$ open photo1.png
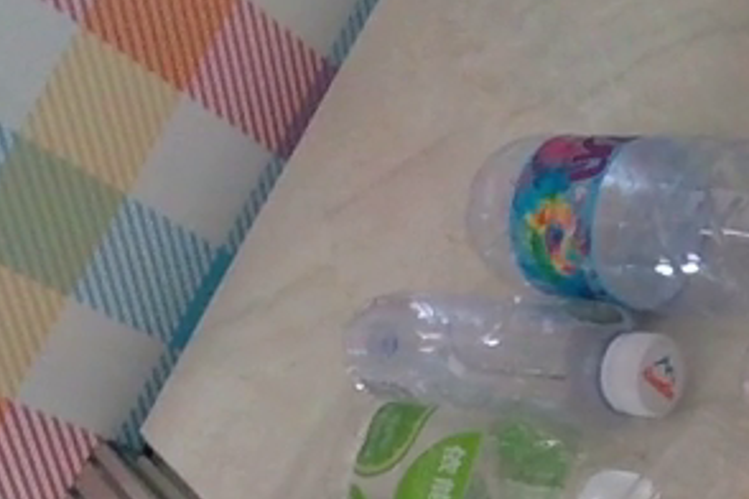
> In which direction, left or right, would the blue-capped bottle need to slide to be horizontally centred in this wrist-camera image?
left
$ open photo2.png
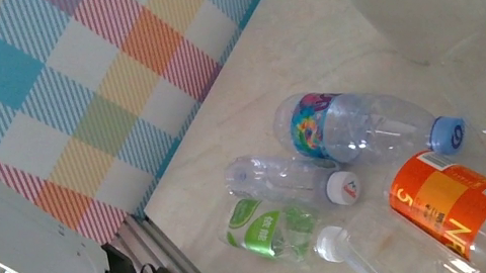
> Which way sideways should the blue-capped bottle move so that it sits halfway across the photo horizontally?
left
